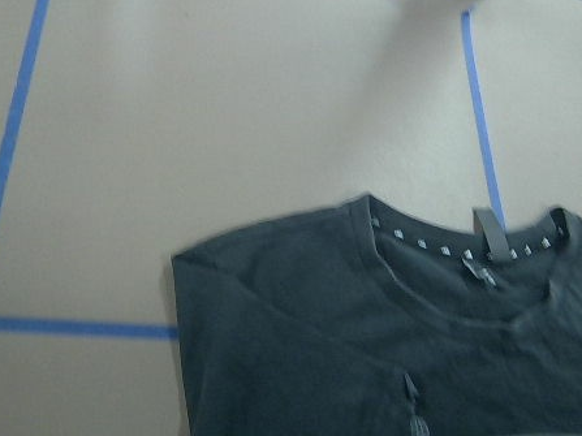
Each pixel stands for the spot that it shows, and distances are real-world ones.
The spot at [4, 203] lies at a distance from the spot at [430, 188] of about 0.34 m.
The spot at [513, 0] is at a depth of 0.65 m.
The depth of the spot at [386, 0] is 0.60 m.
